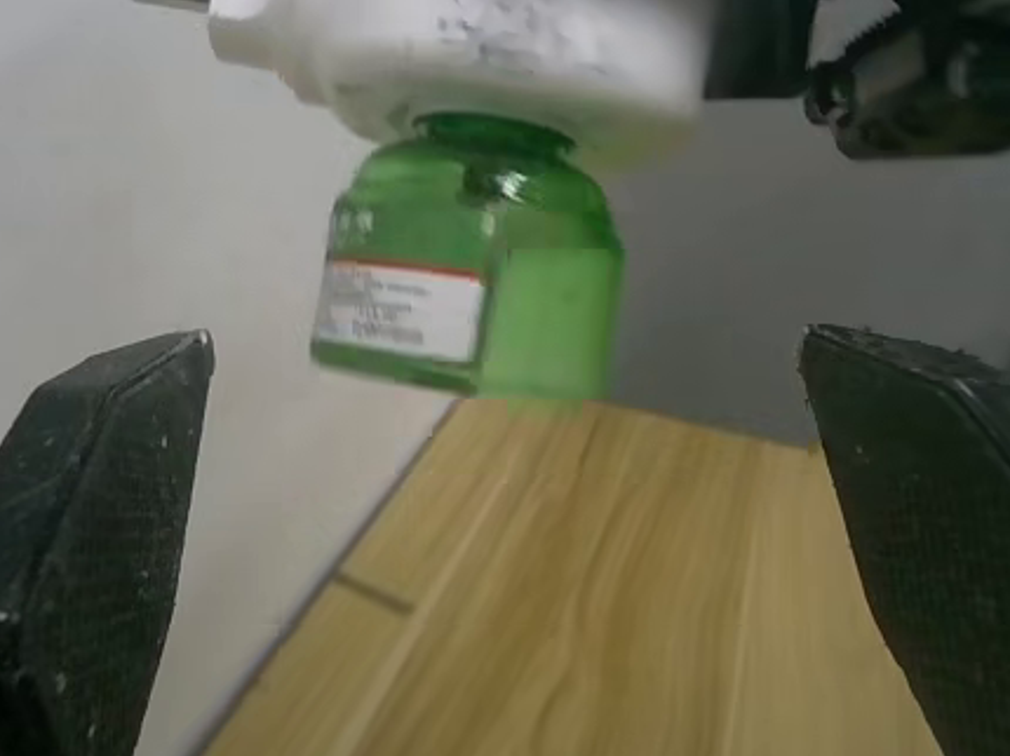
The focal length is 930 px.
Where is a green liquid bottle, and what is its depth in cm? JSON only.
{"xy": [475, 257], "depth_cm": 10.9}
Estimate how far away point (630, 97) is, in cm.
10.6
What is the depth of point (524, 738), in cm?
41.7
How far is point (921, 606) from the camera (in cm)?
7.8
